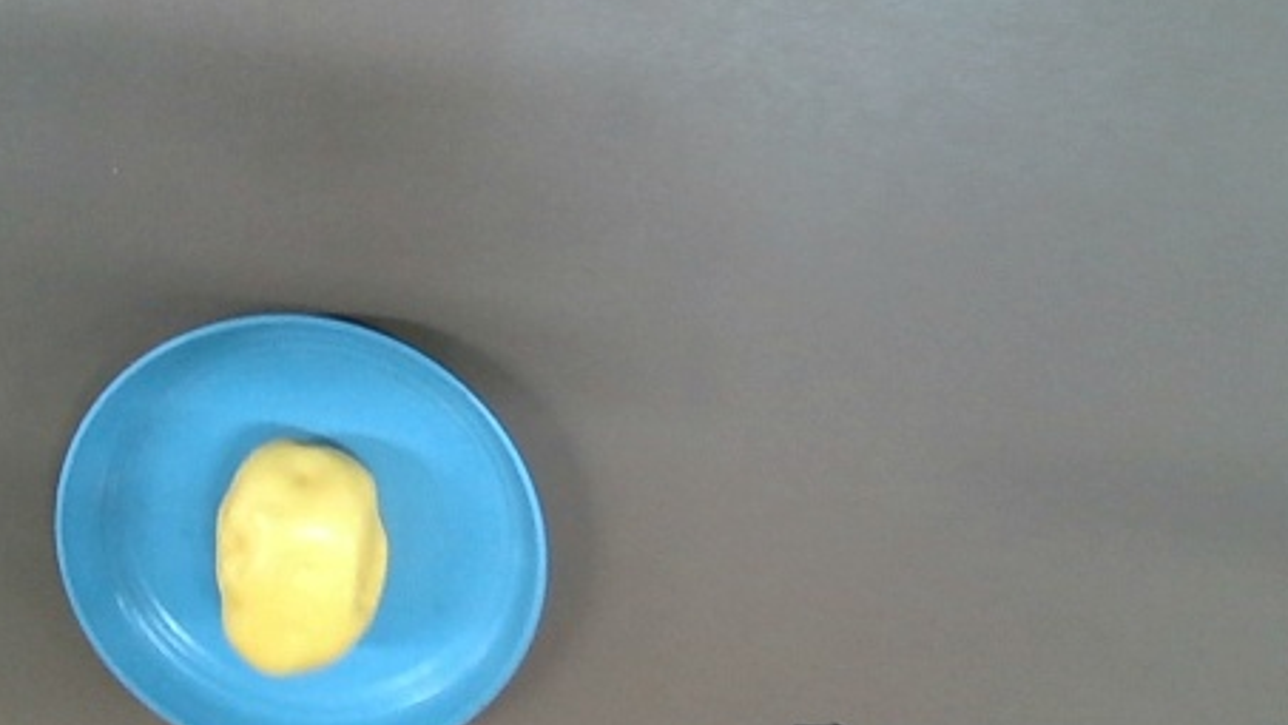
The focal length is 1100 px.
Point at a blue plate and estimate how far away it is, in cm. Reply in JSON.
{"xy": [166, 439], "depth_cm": 44.4}
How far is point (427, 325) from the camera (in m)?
0.435
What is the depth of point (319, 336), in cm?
42.8
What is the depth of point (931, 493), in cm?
44.4
